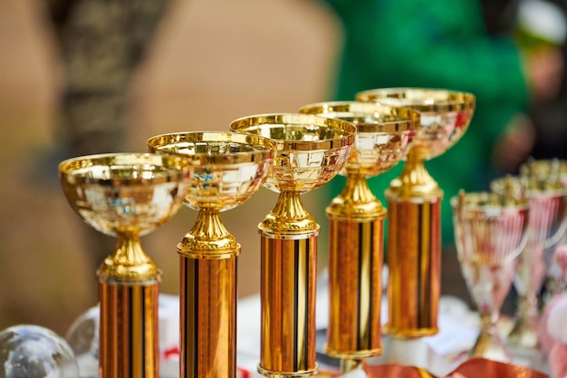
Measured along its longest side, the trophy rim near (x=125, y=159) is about 0.1 meters.
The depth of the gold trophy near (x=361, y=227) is 1.3 meters.
